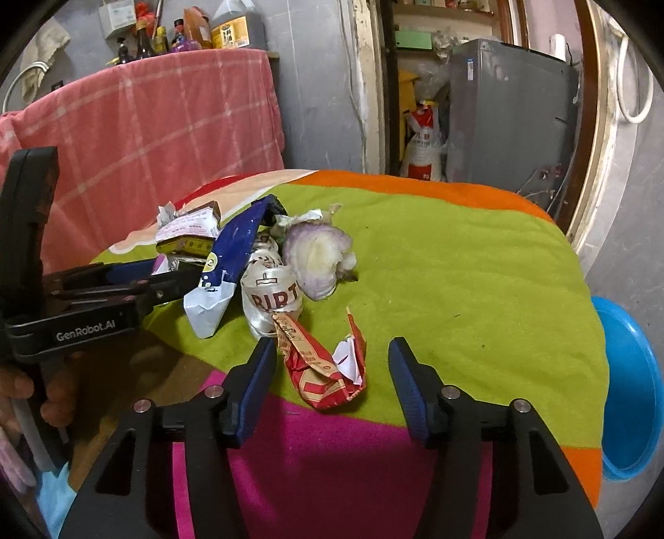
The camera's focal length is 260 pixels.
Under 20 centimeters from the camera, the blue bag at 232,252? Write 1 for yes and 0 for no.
1

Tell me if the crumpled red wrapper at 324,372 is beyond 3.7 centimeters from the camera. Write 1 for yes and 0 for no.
1

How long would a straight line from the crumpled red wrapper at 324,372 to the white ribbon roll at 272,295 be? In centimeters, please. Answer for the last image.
4.8 centimeters

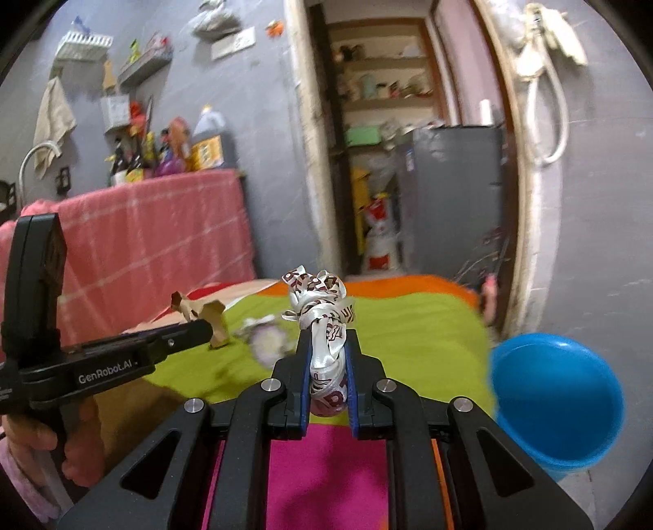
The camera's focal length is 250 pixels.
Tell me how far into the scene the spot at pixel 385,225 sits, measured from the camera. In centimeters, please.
161.7 centimeters

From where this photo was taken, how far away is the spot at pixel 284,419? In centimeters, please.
6.4 centimeters

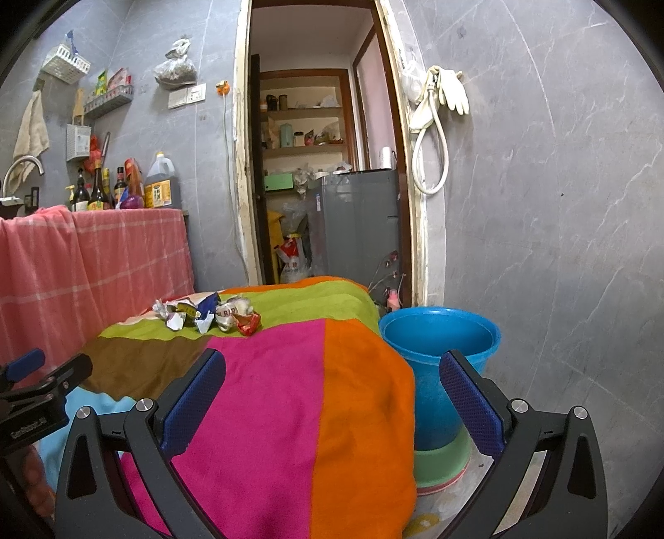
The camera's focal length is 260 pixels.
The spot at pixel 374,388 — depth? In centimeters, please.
24.4 centimeters

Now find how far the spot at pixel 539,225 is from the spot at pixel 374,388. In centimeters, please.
67.2 centimeters

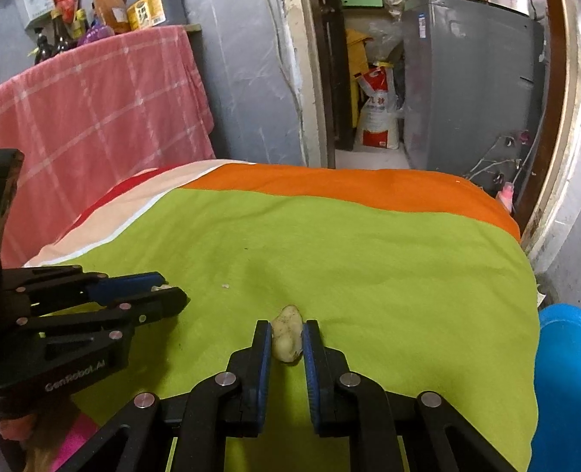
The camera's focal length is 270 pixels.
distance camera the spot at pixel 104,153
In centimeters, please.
32.7 centimeters

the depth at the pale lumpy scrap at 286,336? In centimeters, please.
11.5 centimeters

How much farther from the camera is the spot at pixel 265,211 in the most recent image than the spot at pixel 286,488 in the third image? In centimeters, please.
7.4 centimeters

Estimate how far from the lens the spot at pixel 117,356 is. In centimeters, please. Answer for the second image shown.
8.6 centimeters

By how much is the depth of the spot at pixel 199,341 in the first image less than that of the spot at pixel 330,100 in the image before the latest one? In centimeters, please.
184.5 centimeters

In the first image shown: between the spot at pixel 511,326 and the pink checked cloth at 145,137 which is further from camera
the pink checked cloth at 145,137

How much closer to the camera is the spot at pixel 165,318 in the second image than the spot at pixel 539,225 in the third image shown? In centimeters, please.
19.0 centimeters

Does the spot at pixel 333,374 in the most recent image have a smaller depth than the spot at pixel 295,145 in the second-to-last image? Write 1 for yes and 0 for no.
1

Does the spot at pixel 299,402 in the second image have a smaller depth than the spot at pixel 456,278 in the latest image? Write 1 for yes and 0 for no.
1

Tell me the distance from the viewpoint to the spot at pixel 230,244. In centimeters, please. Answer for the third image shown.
92.6 centimeters

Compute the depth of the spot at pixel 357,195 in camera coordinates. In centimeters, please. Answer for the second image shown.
161.5 centimeters

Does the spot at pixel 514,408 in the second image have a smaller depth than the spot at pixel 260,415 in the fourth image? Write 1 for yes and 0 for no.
0

